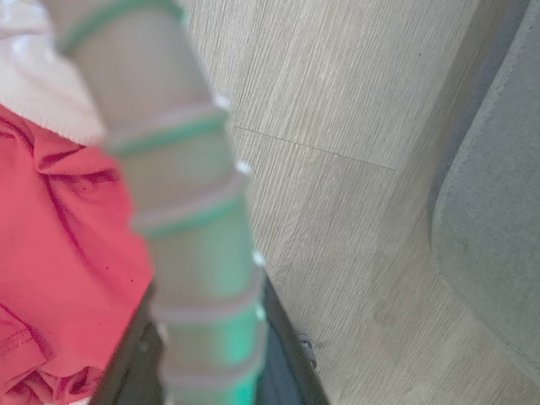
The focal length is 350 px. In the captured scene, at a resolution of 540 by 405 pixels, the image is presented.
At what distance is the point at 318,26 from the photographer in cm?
33.0

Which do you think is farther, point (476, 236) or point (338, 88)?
point (338, 88)

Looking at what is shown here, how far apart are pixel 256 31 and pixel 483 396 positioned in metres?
0.515

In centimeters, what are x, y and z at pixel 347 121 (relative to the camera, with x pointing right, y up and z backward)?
(7.6, 8.1, -36.5)

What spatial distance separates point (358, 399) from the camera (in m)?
0.486

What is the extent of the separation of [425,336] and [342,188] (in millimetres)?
212

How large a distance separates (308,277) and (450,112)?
22.6cm

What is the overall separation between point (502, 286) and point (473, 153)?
97 millimetres

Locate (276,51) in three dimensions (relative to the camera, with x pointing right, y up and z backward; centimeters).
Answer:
(0.6, 14.4, -33.2)

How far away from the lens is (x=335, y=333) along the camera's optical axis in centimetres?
45.2

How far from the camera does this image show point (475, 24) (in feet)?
1.151

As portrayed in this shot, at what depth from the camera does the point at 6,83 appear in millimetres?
117

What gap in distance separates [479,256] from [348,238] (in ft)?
0.554

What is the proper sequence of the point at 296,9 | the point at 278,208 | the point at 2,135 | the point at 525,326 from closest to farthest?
the point at 2,135
the point at 525,326
the point at 296,9
the point at 278,208

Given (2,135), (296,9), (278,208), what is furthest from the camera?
(278,208)

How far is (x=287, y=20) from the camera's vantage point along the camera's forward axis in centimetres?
32.4

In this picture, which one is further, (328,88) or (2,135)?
(328,88)

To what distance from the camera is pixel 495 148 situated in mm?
259

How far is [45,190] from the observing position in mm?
150

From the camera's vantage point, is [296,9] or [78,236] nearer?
[78,236]

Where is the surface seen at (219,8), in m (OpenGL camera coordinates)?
(-0.045, 0.180, -0.312)

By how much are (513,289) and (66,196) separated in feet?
0.799

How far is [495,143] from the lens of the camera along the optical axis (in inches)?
10.25
